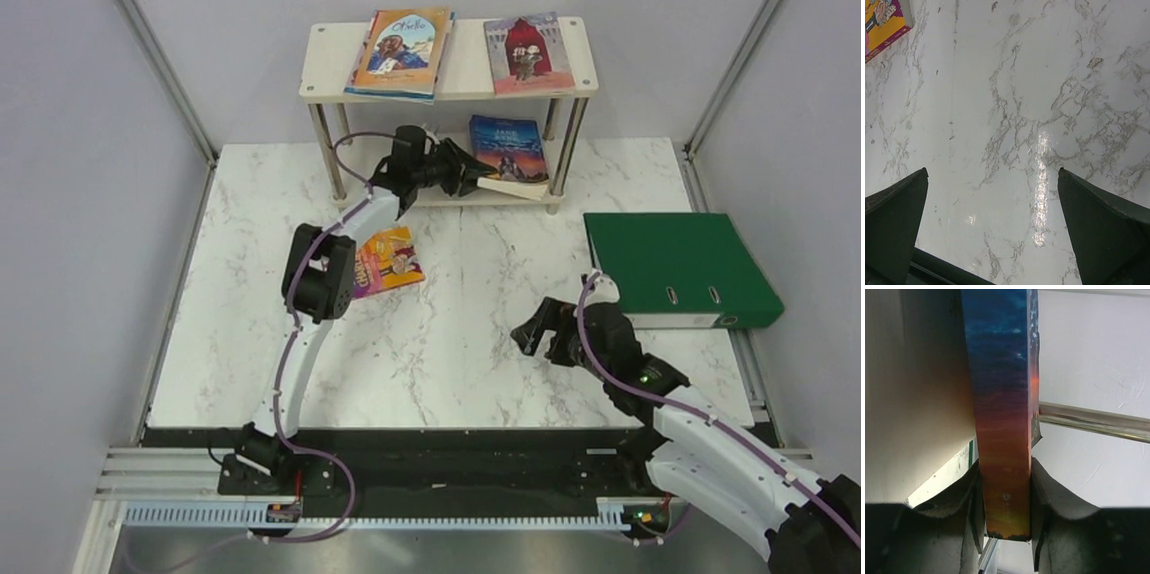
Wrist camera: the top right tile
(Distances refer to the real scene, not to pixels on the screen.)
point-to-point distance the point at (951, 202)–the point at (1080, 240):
19.9 cm
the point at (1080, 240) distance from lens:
11.2 cm
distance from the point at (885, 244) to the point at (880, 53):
35.0 cm
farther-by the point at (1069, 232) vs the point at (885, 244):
3.8 cm
